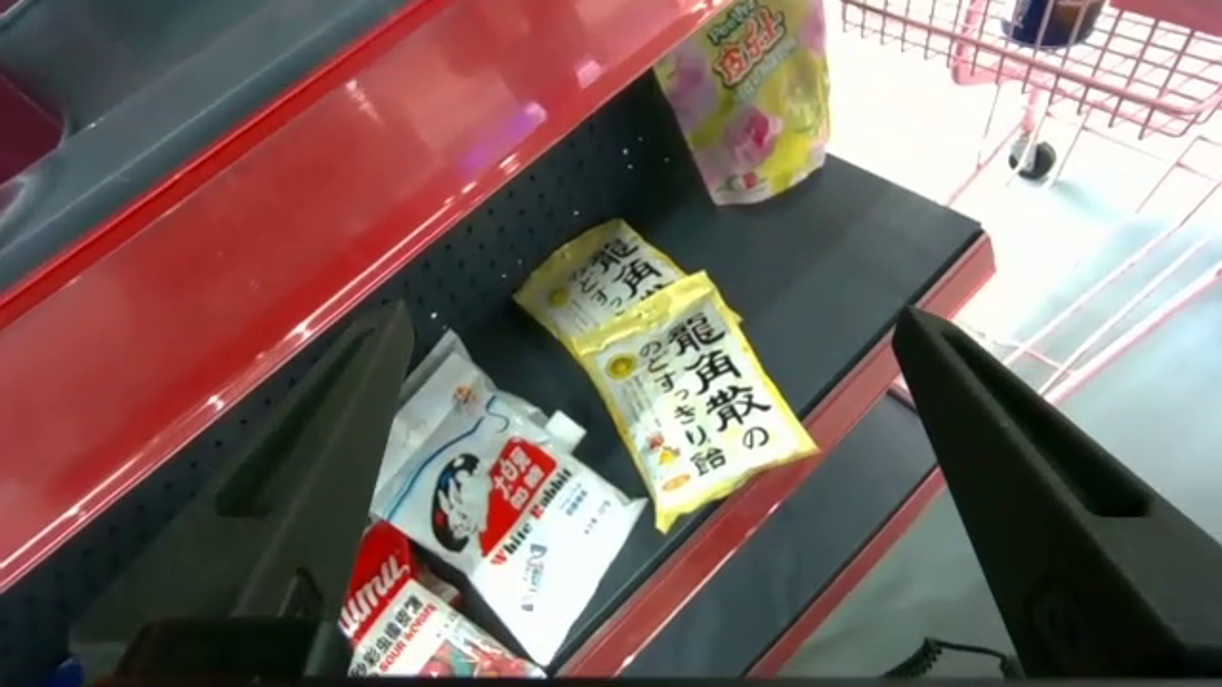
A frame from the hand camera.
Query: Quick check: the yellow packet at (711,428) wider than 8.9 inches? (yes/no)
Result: No.
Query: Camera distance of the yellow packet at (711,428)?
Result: Approx. 19.1 inches.
